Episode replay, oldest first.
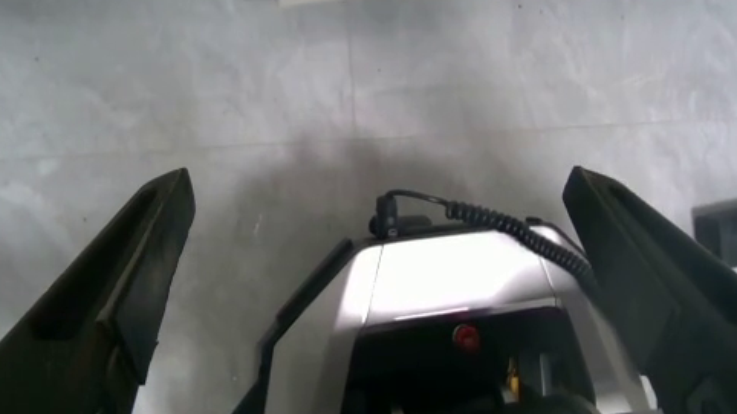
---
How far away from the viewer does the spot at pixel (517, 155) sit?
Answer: 84.2cm.
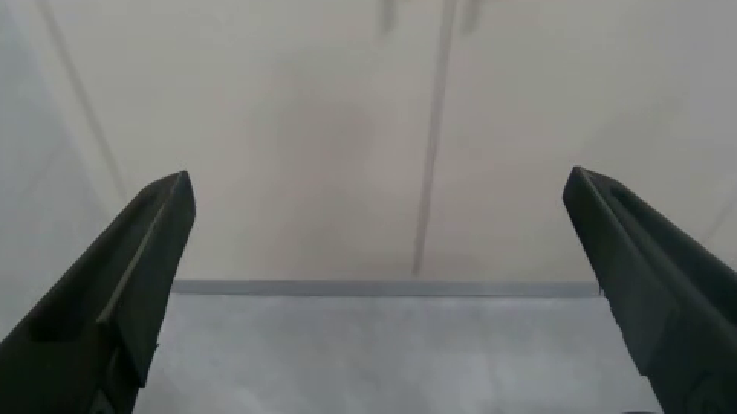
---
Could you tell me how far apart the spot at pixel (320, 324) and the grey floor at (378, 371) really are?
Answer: 12.6cm.
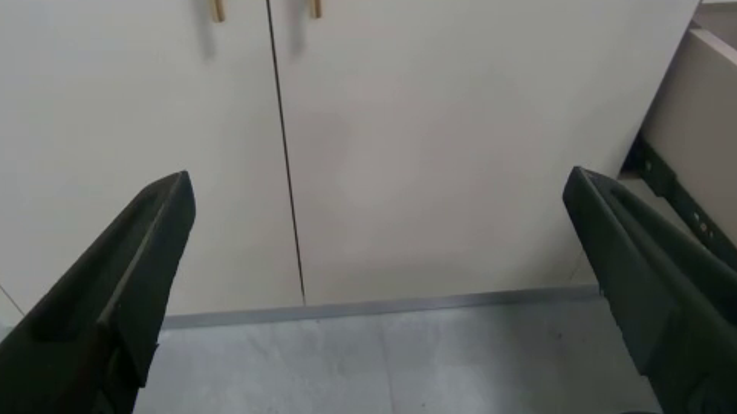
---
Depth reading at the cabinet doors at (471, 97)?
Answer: 52.5cm.
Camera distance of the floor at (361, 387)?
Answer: 75.5cm.
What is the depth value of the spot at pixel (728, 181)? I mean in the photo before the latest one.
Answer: 68.1cm.
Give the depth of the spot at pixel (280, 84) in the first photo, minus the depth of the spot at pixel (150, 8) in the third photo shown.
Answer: 32.1cm.
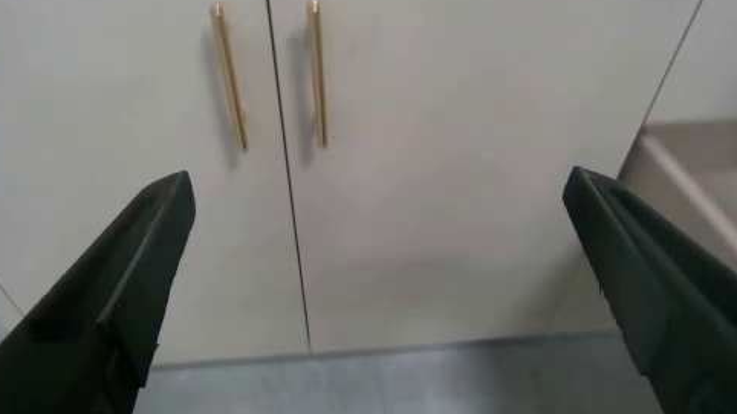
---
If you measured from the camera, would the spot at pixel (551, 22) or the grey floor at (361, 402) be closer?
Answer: The spot at pixel (551, 22).
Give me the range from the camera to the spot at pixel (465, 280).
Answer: 74.8cm.
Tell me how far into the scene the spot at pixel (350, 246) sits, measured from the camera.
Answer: 65.6cm.
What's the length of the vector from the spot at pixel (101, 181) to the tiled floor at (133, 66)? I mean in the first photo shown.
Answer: 16.6cm.
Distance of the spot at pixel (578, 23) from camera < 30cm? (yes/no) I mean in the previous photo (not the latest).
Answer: No.
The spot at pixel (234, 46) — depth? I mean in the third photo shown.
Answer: 44.7cm.
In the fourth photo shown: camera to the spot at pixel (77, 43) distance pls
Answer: 41.8cm.
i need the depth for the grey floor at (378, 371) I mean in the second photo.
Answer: 78.4cm.
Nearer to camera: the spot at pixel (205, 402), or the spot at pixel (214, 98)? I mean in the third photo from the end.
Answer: The spot at pixel (214, 98).
